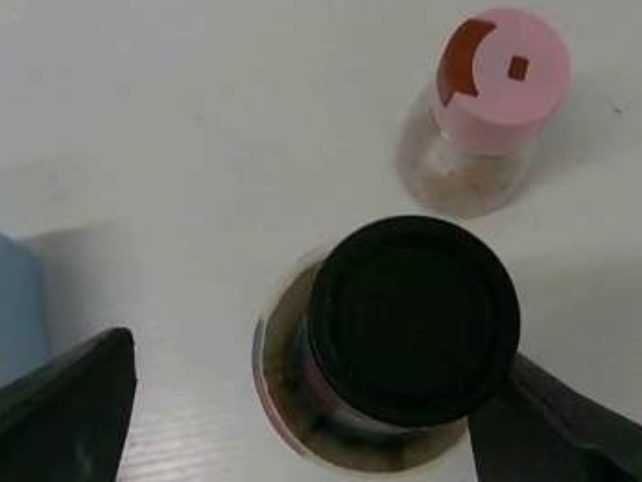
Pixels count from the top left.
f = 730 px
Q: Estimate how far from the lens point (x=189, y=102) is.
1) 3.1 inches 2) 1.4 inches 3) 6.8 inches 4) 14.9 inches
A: 4
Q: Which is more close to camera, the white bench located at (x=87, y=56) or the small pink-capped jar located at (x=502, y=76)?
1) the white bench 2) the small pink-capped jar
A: 2
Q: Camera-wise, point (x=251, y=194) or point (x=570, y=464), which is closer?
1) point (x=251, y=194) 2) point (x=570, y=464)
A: 2
